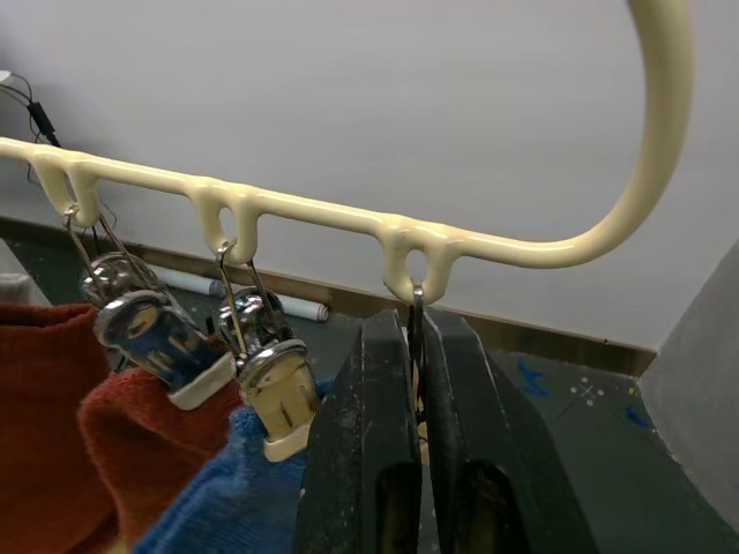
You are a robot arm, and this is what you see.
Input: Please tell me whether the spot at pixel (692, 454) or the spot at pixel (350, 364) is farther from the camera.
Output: the spot at pixel (692, 454)
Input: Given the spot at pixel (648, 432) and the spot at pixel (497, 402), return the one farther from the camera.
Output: the spot at pixel (648, 432)
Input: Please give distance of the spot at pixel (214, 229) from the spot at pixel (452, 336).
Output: 7.2 cm
